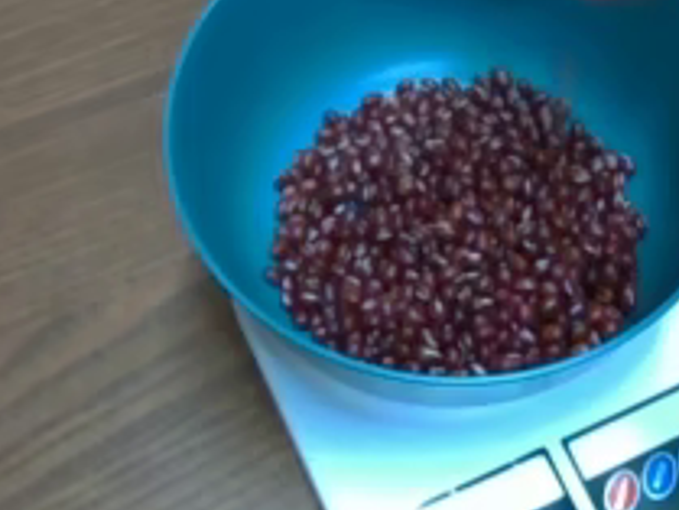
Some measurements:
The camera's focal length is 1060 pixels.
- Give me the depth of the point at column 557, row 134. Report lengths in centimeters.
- The camera is separated from the point at column 557, row 134 by 37.0 cm.
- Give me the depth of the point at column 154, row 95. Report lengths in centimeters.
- The camera is separated from the point at column 154, row 95 by 44.9 cm.
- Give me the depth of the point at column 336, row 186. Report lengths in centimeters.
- The camera is separated from the point at column 336, row 186 by 36.4 cm.
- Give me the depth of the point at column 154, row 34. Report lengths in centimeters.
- The camera is separated from the point at column 154, row 34 by 46.5 cm.
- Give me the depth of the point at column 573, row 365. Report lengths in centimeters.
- The camera is separated from the point at column 573, row 365 by 27.0 cm.
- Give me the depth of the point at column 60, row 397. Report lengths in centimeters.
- The camera is separated from the point at column 60, row 397 by 38.6 cm.
